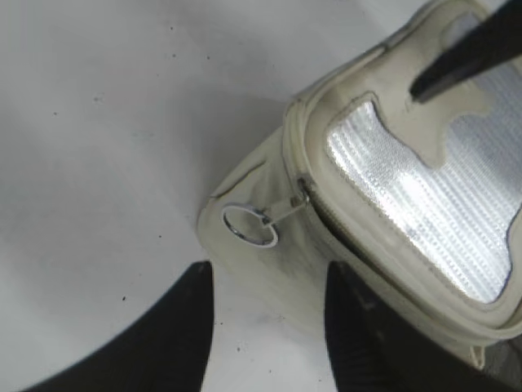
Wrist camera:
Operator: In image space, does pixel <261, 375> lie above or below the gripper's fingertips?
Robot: In the image, pixel <261, 375> is below the gripper's fingertips.
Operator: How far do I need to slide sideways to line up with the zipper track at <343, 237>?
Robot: From here, 0.03 metres right.
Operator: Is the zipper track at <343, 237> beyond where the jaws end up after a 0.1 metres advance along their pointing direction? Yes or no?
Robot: no
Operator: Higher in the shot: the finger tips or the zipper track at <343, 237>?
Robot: In the shot, the zipper track at <343, 237> appears higher than the finger tips.
